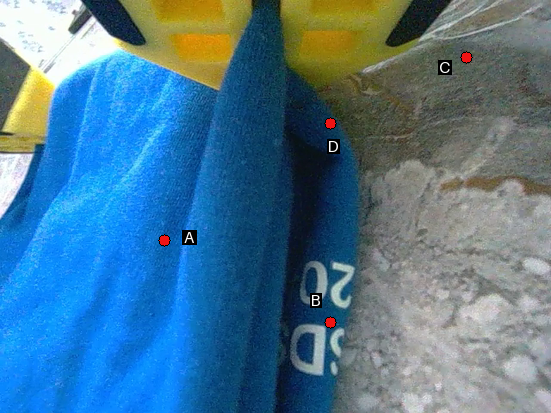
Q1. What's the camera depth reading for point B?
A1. 6 cm

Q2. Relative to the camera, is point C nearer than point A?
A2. yes

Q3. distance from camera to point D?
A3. 7 cm

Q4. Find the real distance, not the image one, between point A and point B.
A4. 5 cm

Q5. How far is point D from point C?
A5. 3 cm

